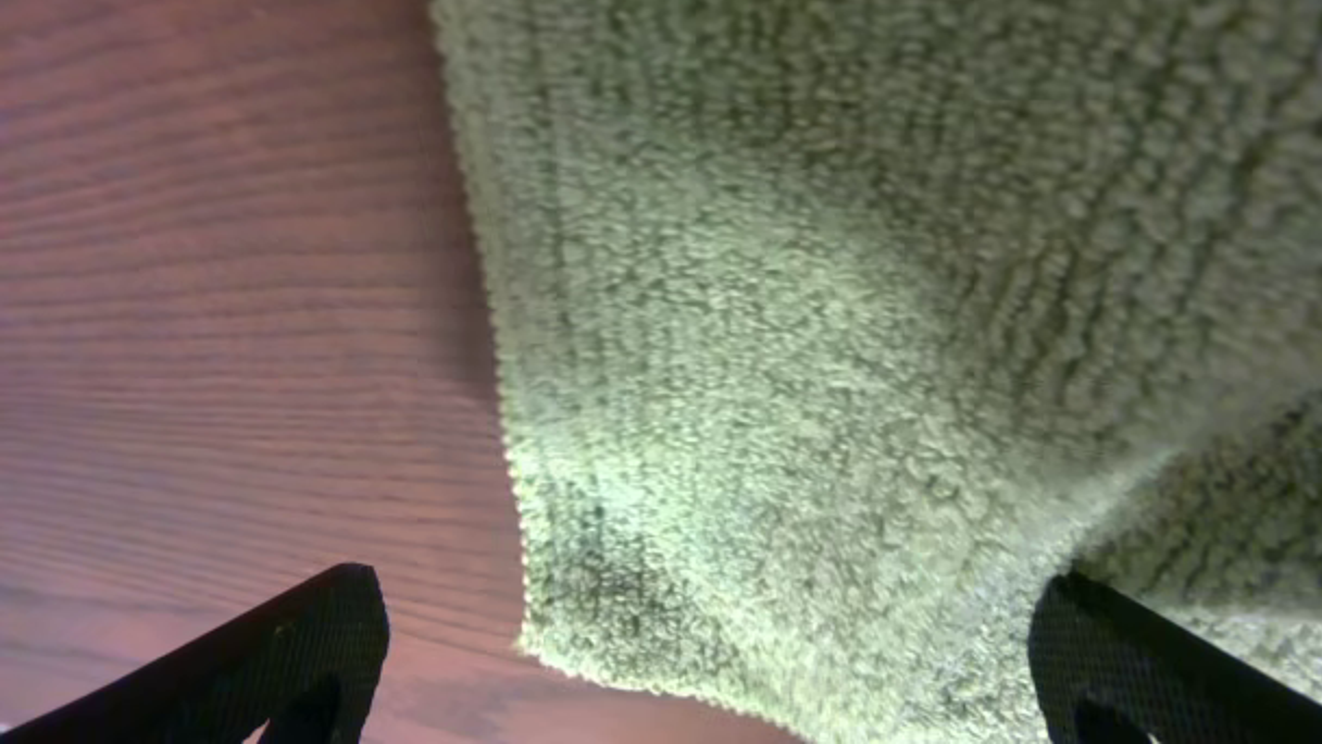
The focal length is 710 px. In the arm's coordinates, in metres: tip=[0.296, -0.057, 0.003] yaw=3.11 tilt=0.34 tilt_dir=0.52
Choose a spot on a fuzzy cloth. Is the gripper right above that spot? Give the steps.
Fuzzy cloth: at (872, 288)
Going straight down, the gripper lands at: (722, 526)
Offset right in the picture ≈ 0.016 m
Offset up in the picture ≈ 0.045 m
Picture right, in the arm's axes = (cos(yaw), sin(yaw)) = (cos(3.11), sin(3.11)) = (-1.000, 0.032)
Picture up, in the arm's axes = (-sin(yaw), cos(yaw)) = (-0.032, -1.000)
Move = offset right · picture right + offset up · picture up = 0.016 · (-1.000, 0.032) + 0.045 · (-0.032, -1.000) = (-0.017, -0.044) m
Goal = tip + move = (0.296, -0.057) + (-0.017, -0.044) = (0.279, -0.101) m
Length of the move = √((-0.017)² + (-0.044)²) = 0.047 m
Lined up (within 0.02 m)? 0.047 ≥ 0.02, so no
